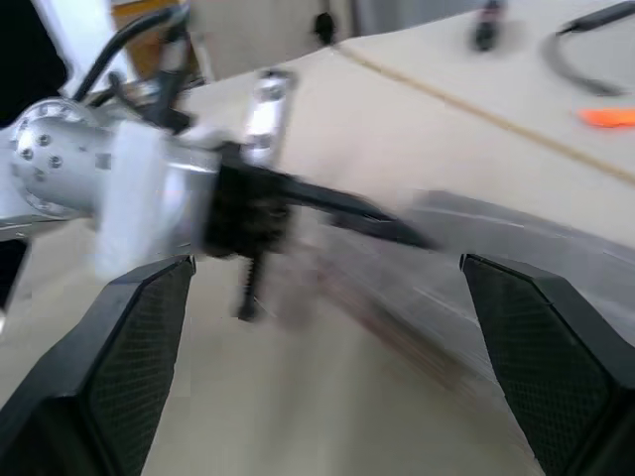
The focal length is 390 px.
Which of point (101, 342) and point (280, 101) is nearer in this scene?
point (101, 342)

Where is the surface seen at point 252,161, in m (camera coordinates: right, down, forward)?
(-0.027, -0.035, 0.179)

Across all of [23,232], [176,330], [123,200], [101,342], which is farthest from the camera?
[23,232]

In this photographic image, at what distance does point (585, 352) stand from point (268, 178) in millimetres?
138

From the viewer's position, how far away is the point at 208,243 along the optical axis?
0.177m

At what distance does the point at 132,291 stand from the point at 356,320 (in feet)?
0.542

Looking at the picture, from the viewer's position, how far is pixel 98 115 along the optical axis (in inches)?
7.54

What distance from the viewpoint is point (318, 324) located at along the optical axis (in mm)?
227

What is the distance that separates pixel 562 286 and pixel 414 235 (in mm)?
115

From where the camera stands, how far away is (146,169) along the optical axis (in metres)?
0.148

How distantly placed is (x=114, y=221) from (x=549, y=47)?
487 mm

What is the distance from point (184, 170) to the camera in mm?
152

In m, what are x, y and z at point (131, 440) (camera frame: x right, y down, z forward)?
(-0.031, 0.035, 0.066)

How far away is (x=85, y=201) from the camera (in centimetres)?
17.6

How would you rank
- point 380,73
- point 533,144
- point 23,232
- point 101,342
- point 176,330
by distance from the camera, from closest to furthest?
point 101,342 < point 176,330 < point 23,232 < point 533,144 < point 380,73

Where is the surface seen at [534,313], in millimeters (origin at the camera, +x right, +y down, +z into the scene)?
(41, 14, 72)

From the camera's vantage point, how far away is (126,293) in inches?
2.88

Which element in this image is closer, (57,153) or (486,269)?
(486,269)

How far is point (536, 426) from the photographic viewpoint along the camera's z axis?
7.2cm

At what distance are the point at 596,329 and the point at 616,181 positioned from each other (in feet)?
0.833

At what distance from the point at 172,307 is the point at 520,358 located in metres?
0.073

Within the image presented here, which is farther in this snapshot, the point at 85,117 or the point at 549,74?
the point at 549,74

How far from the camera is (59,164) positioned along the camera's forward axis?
174 millimetres
